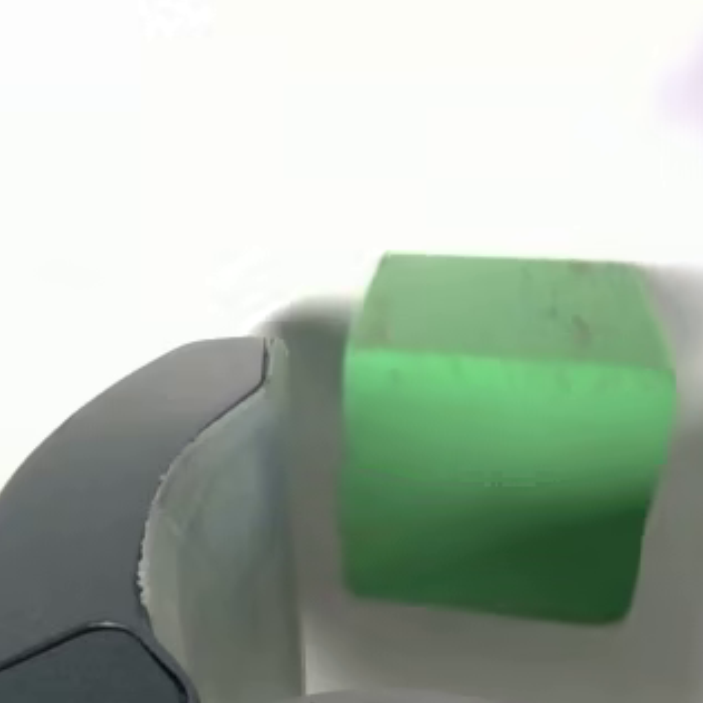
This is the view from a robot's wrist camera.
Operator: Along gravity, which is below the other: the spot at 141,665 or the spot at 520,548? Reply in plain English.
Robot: The spot at 520,548 is lower.
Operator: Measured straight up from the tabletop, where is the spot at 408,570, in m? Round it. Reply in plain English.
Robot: Its height is 0.05 m.
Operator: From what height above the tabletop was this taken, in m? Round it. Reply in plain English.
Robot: The camera is at 0.14 m.
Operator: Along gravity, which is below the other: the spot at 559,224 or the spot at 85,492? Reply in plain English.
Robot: The spot at 559,224 is lower.
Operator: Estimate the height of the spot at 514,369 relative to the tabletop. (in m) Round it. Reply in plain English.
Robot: It's 0.04 m up.
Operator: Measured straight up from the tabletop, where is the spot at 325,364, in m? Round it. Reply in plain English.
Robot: Its height is 0.00 m.
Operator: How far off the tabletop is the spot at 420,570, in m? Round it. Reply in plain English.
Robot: Its height is 0.05 m.
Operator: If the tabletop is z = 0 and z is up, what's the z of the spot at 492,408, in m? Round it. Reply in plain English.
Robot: Its height is 0.04 m.
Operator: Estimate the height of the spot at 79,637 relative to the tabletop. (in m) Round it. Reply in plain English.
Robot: Its height is 0.09 m.
